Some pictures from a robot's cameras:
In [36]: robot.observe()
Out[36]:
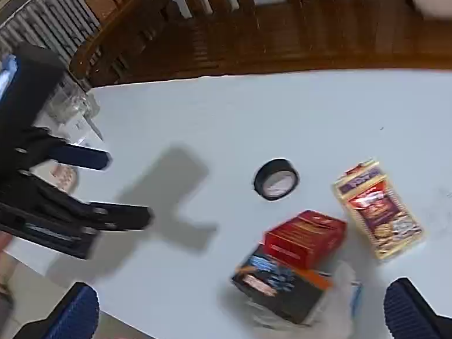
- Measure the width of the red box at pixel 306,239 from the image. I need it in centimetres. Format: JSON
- {"estimate_cm": 6}
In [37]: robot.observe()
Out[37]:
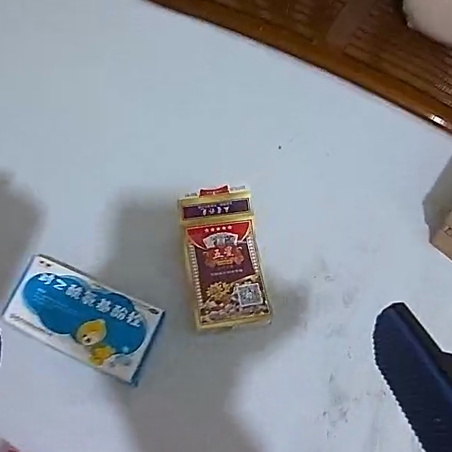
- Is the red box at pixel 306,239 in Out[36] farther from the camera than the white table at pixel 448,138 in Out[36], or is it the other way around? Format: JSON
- {"estimate": "white table"}
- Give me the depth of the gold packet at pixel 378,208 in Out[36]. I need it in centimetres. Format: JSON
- {"estimate_cm": 38}
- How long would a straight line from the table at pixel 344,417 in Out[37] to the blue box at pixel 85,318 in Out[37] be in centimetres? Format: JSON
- {"estimate_cm": 20}
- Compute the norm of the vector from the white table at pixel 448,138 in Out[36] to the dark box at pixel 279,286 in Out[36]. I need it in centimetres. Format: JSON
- {"estimate_cm": 29}
